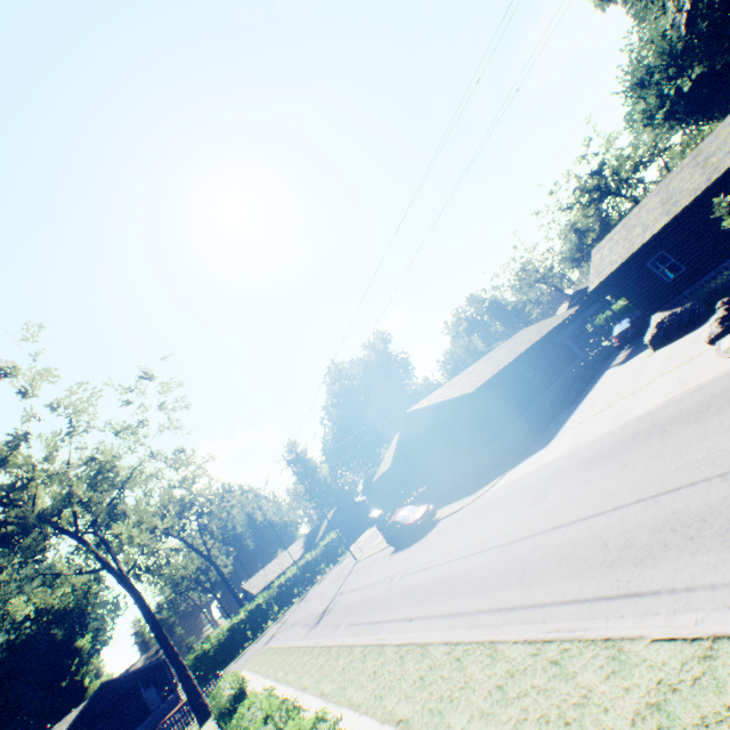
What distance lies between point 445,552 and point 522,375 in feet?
57.9

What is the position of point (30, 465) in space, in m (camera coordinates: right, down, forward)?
(-20.14, 6.07, 21.95)

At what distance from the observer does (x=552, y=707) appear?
4.81 m

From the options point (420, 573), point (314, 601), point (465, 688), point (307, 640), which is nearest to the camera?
point (465, 688)

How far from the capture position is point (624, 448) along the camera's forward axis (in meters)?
10.7

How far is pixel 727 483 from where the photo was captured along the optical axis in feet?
20.5

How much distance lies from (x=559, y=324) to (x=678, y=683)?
3567cm

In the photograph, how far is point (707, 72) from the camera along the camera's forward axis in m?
31.2

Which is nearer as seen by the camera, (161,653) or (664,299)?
(664,299)

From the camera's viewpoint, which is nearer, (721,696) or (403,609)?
(721,696)

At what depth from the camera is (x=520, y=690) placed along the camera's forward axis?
215 inches

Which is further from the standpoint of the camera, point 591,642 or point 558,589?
point 558,589

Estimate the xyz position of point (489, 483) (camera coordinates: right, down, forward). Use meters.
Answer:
(6.76, 6.39, 19.77)

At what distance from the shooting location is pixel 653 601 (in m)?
5.27

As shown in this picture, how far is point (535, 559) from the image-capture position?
889 cm

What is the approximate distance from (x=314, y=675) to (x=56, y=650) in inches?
2645

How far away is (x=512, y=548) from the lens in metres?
10.5

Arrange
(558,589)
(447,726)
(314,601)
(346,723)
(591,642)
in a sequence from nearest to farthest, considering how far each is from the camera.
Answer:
(591,642) < (447,726) < (558,589) < (346,723) < (314,601)

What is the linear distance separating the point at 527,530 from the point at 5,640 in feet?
223

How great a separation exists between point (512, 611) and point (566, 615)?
160 cm

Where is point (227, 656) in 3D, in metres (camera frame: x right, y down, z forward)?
(-14.05, 29.79, 37.31)

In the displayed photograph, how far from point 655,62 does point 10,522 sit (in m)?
56.5

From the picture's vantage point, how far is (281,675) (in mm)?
16781
